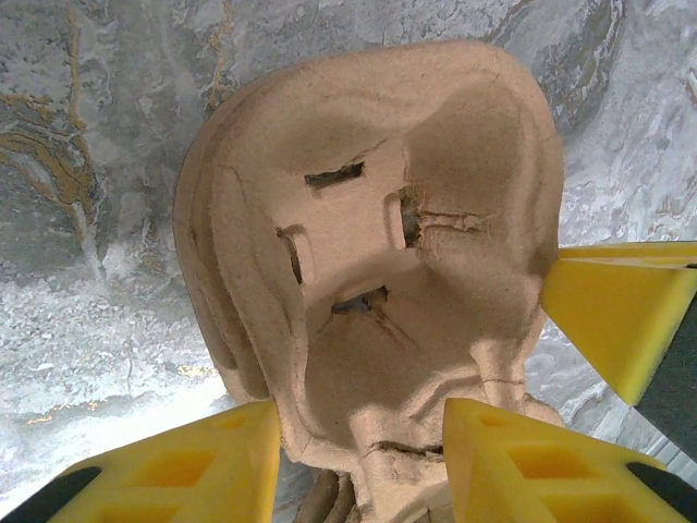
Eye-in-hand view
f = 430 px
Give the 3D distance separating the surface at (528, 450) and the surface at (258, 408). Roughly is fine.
0.05 m
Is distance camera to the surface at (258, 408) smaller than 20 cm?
Yes
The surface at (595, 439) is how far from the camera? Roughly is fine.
0.07 m
